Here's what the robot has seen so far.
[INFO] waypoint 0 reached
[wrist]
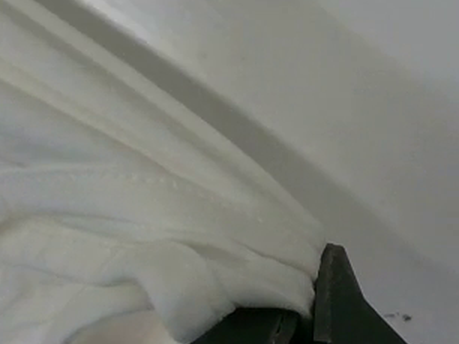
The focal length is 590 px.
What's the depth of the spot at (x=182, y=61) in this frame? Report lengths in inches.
8.2 inches.
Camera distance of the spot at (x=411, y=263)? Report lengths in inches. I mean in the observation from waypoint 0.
8.7 inches.
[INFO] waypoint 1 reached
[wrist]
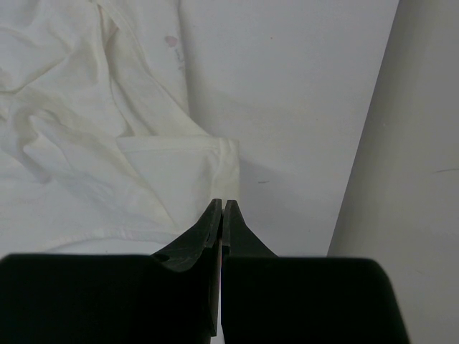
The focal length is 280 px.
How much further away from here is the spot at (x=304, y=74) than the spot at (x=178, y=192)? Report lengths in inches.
3.4 inches.
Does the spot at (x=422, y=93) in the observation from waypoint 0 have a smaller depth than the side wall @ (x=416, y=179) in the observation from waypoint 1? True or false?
True.
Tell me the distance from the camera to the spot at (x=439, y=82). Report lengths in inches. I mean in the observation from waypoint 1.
12.5 inches.
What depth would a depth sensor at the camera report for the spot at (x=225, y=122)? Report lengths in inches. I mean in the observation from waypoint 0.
8.2 inches.
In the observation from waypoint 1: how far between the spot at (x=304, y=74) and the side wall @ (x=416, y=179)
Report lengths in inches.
7.0 inches.
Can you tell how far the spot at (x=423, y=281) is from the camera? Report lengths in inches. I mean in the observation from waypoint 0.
8.8 inches.
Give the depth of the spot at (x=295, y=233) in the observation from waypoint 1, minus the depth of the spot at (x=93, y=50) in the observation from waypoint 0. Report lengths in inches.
6.0 inches.
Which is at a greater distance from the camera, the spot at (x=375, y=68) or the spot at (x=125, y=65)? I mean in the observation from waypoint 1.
The spot at (x=375, y=68).
